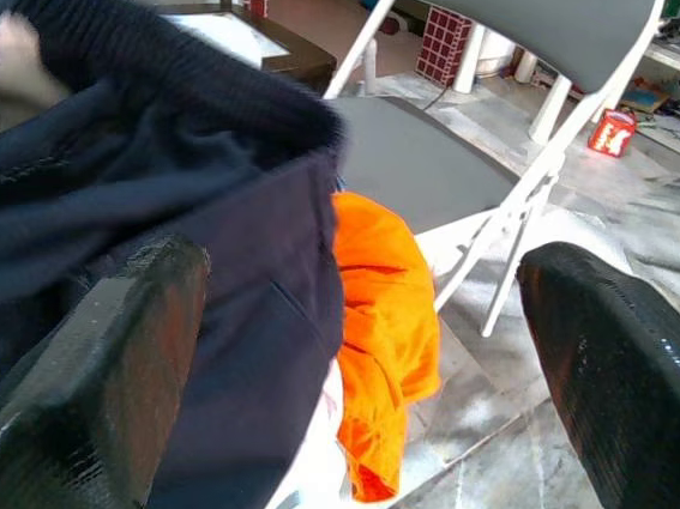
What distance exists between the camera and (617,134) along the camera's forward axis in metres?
1.76

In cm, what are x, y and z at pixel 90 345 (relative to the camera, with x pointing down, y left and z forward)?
(1.2, 3.2, 6.3)

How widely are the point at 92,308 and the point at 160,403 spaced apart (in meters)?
0.02

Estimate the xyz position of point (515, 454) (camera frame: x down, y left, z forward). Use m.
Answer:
(0.364, -0.318, 0.875)

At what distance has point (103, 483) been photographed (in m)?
0.07

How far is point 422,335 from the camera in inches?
12.03

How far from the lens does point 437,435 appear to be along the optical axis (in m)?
0.88

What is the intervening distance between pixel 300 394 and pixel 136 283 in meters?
0.14

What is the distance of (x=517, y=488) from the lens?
32.73 inches

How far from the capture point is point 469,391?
957 mm

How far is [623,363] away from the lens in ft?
0.22

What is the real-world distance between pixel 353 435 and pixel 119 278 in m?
0.18

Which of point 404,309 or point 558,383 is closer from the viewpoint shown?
point 558,383

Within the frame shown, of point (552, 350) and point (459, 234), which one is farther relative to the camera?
point (459, 234)

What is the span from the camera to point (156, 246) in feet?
0.30

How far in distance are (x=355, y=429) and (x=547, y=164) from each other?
541 mm

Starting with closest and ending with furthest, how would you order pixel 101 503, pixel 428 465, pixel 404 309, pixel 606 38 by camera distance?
1. pixel 101 503
2. pixel 404 309
3. pixel 606 38
4. pixel 428 465

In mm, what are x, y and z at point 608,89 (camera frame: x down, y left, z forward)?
(-213, -346, 621)

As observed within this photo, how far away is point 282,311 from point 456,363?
2.865 ft

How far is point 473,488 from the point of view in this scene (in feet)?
2.69

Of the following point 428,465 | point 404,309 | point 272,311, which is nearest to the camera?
point 272,311

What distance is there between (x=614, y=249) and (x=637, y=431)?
4.935 ft

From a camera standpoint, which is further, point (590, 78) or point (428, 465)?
point (428, 465)
